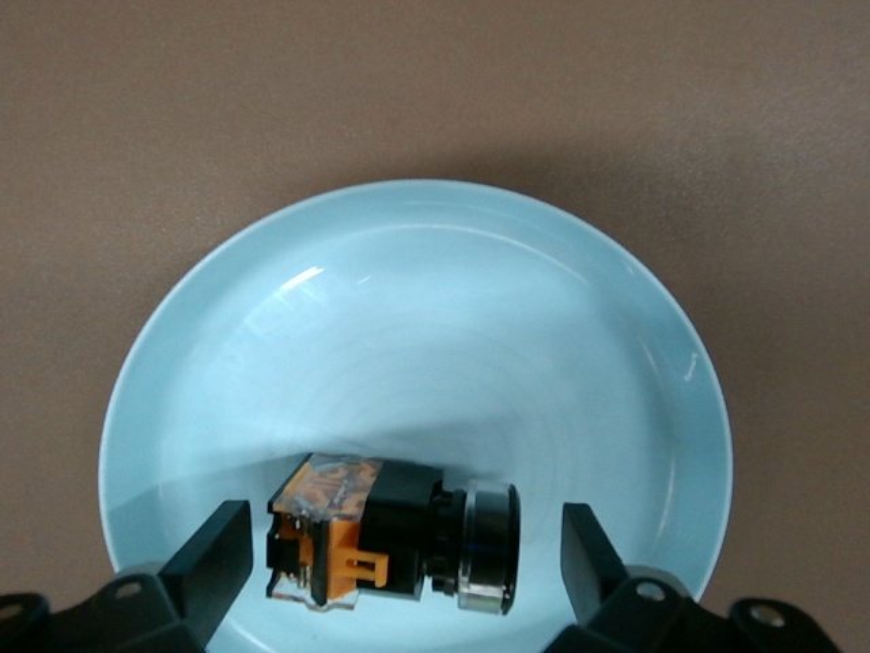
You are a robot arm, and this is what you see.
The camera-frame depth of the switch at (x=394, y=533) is 0.137 m.
